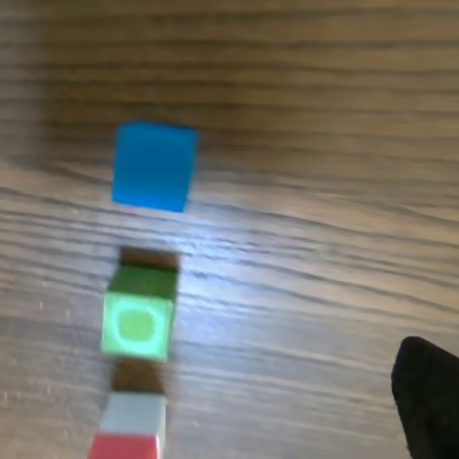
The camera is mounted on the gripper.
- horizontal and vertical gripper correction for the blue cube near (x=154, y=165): 1.1 cm to the left / 2.1 cm up
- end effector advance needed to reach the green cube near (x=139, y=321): 5.4 cm
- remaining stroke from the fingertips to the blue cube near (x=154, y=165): 6.6 cm
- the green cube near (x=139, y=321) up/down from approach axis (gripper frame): 3.7 cm down
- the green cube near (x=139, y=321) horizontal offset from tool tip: 1.7 cm to the left
